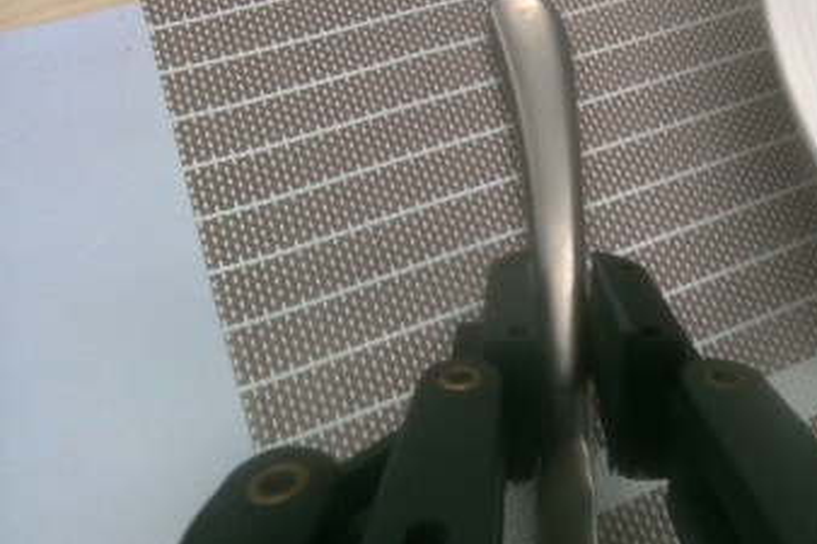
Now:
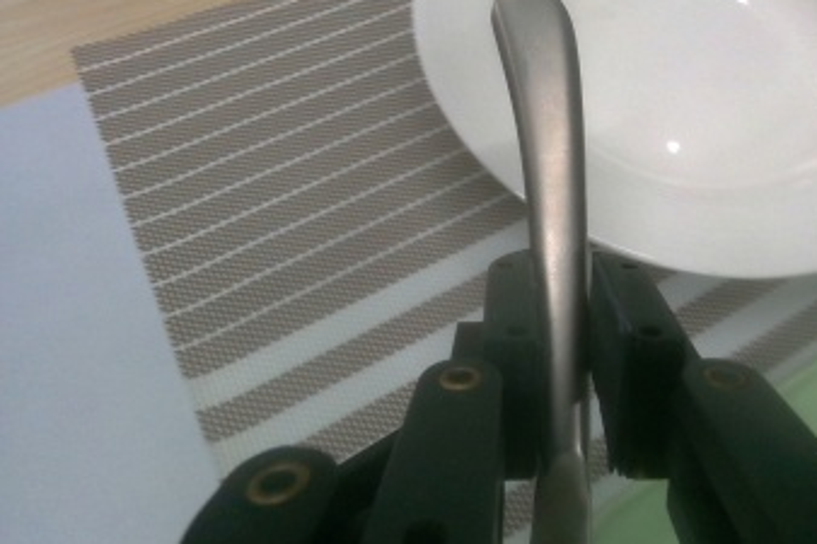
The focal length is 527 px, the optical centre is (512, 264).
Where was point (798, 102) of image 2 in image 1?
out of view
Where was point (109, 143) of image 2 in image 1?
[180, 118]
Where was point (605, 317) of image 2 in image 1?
on the gripper
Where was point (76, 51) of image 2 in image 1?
out of view
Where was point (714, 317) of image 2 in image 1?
out of view
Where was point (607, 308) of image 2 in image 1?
on the gripper
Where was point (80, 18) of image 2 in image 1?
out of view
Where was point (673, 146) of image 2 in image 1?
out of view
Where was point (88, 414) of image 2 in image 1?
out of view
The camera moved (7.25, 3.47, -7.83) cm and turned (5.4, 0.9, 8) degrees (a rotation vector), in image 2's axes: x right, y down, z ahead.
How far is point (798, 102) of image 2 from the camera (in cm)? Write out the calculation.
Match in image 1: out of view, so can't triangulate
Depth by eye ≈ 21.1 cm
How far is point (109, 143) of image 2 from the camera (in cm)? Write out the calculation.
Match in image 1: (180, 118)
Lens distortion: small
Without the rotation = (180, 118) rotated by (-5.4, -0.9, -8) degrees = (161, 216)
Parallax in y = 216 - 143 = 73 px
Pixels from centre = 216 - 264 = -48 px
Depth = (focal length × move down - pixels from centre × move ahead) / parallax = (527 × 3.47 - (-48) × (-7.83)) / 73 = (1828.69 - 375.84) / 73 = 1452.85 / 73 = 19.9 cm
